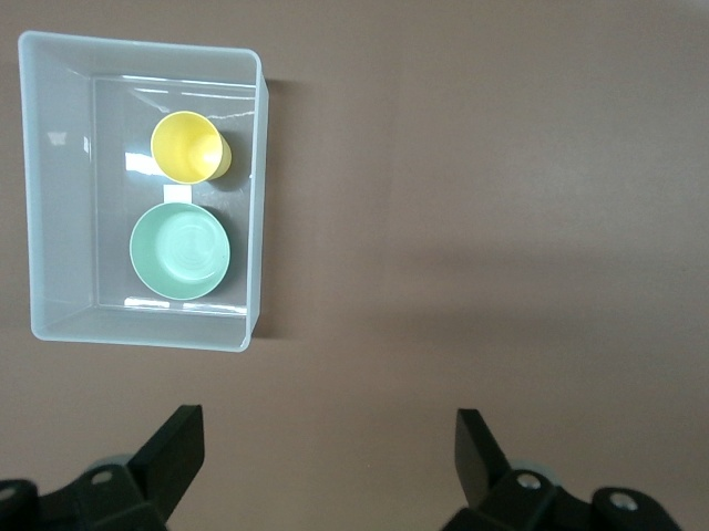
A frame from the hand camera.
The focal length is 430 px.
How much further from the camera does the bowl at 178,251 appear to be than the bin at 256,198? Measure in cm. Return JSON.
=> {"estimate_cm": 8.0}
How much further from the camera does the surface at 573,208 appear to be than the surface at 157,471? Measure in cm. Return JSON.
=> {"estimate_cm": 45.1}
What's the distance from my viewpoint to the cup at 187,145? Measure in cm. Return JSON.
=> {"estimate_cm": 53.3}
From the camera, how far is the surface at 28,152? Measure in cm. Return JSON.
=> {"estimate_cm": 44.7}
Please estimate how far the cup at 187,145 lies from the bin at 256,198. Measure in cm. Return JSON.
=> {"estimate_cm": 13.5}
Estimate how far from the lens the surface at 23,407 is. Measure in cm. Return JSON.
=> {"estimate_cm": 58.7}
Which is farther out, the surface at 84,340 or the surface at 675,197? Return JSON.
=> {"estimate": "surface at 675,197"}
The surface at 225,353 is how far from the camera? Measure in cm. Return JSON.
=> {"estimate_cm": 58.5}
